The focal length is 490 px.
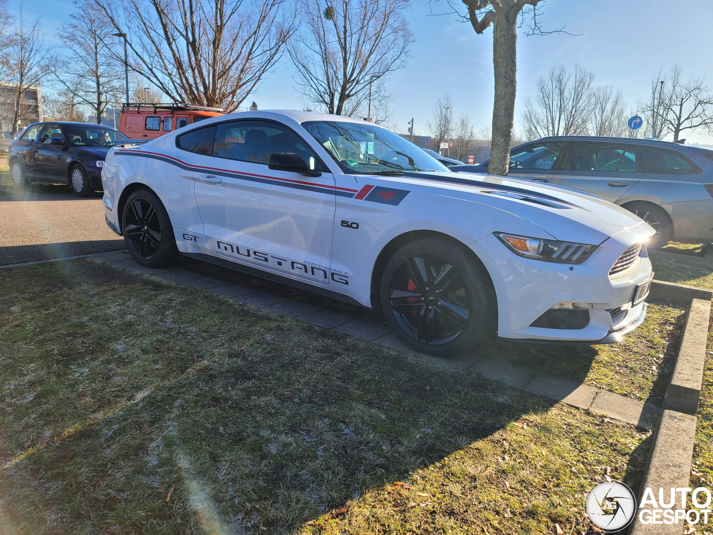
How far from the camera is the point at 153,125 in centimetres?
1708

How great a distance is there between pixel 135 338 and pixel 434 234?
2.14 metres

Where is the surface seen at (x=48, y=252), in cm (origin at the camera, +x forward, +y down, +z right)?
(563, -18, -355)

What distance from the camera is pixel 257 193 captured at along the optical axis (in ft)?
13.2

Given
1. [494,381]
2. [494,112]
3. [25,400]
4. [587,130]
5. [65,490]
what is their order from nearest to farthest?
[65,490] < [25,400] < [494,381] < [494,112] < [587,130]

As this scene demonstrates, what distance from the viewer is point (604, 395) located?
297 cm

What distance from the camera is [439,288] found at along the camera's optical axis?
3210mm

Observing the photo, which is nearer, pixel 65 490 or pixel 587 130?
pixel 65 490

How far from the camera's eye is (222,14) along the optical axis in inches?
755

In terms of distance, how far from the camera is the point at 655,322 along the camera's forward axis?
4307 millimetres

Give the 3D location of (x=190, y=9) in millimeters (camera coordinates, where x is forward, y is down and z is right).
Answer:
(18687, -9852, -6333)

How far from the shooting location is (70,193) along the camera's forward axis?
11641 mm

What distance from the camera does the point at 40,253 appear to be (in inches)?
219

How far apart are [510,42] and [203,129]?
16.3ft

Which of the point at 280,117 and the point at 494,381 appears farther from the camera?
the point at 280,117

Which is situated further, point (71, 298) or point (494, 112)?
point (494, 112)

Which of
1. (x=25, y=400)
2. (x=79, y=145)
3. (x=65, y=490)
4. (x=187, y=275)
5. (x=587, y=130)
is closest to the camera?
(x=65, y=490)

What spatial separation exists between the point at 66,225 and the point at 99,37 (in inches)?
836

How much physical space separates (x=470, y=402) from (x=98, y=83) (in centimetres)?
3929

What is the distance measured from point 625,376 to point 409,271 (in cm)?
159

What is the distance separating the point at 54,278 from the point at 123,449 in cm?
310

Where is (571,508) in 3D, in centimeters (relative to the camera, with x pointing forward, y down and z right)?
(201, 99, 88)

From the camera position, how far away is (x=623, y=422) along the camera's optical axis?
2.68 metres
